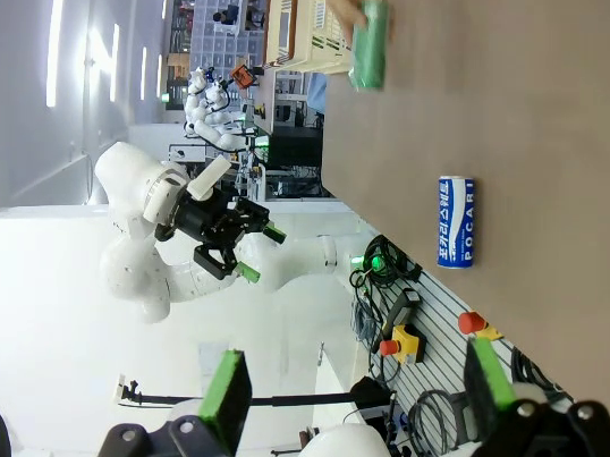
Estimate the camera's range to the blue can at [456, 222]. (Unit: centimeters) Approximately 55.6 centimeters.
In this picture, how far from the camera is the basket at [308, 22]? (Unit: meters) Approximately 0.784 meters.
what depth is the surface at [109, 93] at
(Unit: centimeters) Approximately 457.5 centimeters.
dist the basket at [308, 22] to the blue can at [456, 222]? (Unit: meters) Approximately 0.525 meters.
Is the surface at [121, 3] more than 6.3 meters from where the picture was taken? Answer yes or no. No.
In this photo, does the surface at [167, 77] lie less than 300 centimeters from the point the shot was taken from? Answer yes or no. No.
